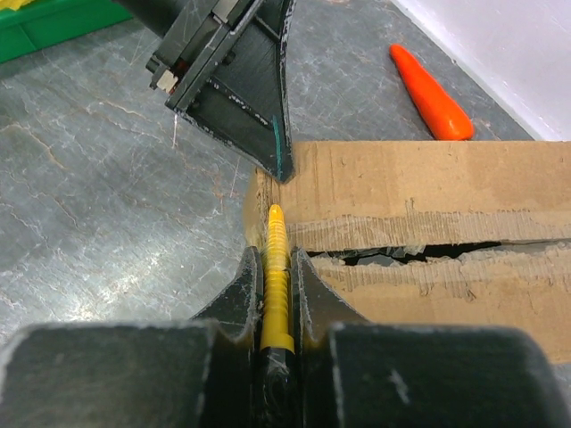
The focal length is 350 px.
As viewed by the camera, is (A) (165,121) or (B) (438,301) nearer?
(B) (438,301)

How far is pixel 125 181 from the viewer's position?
38.1 cm

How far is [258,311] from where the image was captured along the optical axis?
0.10 metres

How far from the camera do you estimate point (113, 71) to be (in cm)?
42.2

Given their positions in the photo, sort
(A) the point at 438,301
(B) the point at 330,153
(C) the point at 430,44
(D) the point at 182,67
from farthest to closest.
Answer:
1. (C) the point at 430,44
2. (B) the point at 330,153
3. (A) the point at 438,301
4. (D) the point at 182,67

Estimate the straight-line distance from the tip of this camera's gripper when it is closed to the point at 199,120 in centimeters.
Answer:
9.0

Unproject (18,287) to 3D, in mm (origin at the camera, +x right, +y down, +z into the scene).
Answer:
(-255, 70, 331)

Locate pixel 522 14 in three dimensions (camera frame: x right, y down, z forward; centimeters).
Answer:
(30.8, -25.8, 44.5)

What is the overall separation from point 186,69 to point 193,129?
24.1cm

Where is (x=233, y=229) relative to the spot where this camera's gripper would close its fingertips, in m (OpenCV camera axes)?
(-0.053, -0.002, 0.233)

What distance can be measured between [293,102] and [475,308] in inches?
12.87

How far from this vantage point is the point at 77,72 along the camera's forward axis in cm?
41.4

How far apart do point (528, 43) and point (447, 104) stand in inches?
5.85

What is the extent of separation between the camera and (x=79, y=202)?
1.200 ft

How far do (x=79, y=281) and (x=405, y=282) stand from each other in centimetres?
30.6

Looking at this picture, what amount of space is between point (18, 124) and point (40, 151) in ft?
0.14

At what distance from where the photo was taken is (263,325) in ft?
0.33

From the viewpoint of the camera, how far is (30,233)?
0.35m

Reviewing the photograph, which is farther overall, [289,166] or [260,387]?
[289,166]

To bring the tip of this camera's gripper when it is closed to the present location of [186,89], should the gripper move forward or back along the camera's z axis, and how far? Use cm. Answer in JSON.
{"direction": "forward", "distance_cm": 2.3}

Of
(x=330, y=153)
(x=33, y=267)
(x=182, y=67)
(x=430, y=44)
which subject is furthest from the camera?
(x=430, y=44)

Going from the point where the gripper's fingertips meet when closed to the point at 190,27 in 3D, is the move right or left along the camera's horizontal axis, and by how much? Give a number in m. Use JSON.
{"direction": "left", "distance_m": 0.042}

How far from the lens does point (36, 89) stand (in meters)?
0.40

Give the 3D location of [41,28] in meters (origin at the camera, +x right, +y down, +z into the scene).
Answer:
(-0.273, -0.209, 0.389)

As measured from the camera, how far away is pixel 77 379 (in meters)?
0.03

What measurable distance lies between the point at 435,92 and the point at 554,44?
15.8 centimetres

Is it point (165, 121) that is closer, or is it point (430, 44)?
point (165, 121)
